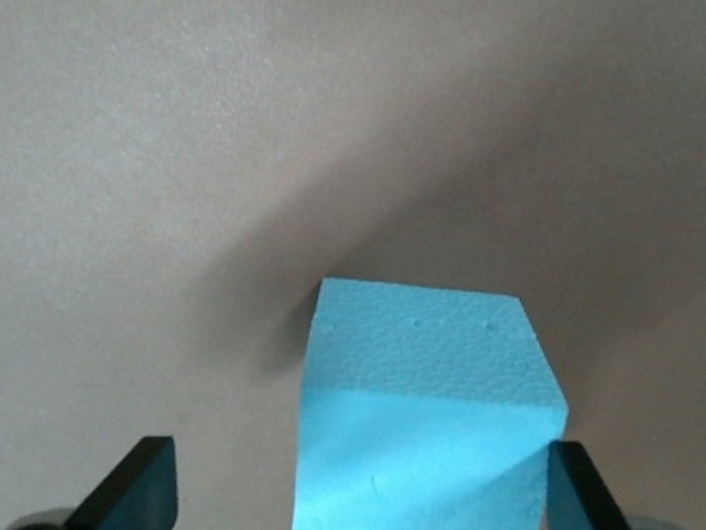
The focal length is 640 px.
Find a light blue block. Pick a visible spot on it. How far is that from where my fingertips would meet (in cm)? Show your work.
Where the fingertips would meet: pixel (362, 475), depth ≈ 16.4 cm
Light blue block: pixel (435, 409), depth ≈ 13.8 cm
Ahead = object depth - fingertip depth = 13.8 - 16.4 = -2.6 cm
Right of the fingertips ≈ 1.8 cm
Down from the fingertips ≈ -2.5 cm
Straight-line distance = √(ahead² + right² + down²) = √((-2.6)² + 1.8² + (-2.5)²) = 4.0 cm
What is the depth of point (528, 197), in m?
0.181
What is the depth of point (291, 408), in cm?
20.4
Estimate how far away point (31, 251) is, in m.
0.185
